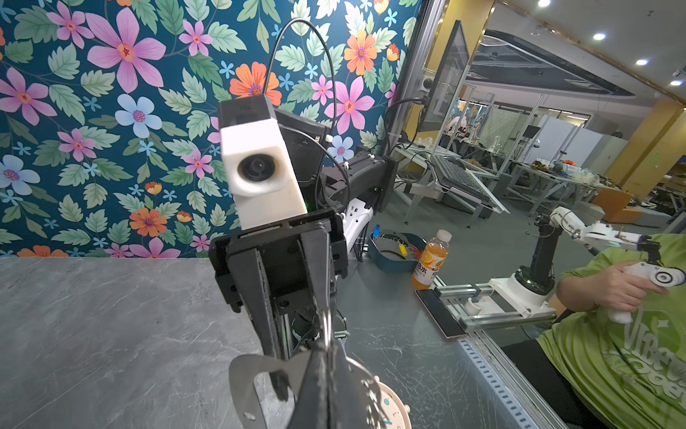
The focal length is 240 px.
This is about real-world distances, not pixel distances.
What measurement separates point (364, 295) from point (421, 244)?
1.185 ft

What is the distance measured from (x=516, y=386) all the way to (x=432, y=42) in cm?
83.3

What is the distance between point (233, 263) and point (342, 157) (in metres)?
0.613

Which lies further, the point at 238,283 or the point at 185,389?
the point at 185,389

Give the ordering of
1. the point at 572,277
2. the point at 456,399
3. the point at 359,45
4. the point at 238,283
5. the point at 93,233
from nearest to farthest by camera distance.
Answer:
the point at 238,283 → the point at 456,399 → the point at 359,45 → the point at 93,233 → the point at 572,277

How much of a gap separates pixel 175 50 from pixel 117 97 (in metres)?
0.161

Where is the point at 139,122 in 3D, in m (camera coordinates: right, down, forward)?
(-0.439, -0.206, 0.555)

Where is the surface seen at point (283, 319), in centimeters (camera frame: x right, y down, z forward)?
(-3.5, 7.5, 18.7)

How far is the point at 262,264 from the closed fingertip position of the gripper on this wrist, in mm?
86

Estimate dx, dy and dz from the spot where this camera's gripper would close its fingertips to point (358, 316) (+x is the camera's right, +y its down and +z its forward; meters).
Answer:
(0.081, 0.203, 0.556)

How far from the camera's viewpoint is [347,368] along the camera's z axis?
76mm

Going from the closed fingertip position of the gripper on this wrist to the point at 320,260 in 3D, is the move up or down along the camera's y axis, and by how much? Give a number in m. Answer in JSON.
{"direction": "up", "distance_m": 0.024}

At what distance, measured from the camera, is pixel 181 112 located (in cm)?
56.7

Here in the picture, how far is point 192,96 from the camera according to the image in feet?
1.830

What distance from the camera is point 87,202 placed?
60.3 centimetres

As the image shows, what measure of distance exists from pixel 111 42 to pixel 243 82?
0.250 metres

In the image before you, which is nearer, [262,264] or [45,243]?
[262,264]

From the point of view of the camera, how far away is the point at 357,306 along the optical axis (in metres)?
0.679

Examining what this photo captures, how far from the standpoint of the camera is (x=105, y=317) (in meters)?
0.494

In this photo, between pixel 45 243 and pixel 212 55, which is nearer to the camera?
pixel 212 55

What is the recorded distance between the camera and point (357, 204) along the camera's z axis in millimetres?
515

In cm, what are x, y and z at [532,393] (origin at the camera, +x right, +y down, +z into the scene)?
(49.6, 39.9, 58.0)

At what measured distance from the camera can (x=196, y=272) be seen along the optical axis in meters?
0.647

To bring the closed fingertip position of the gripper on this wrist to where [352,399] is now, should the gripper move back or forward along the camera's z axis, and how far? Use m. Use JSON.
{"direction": "back", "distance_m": 0.030}

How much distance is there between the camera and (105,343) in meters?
0.454

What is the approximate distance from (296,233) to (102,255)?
2.615 ft

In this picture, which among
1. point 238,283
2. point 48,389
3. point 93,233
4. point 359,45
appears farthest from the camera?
point 93,233
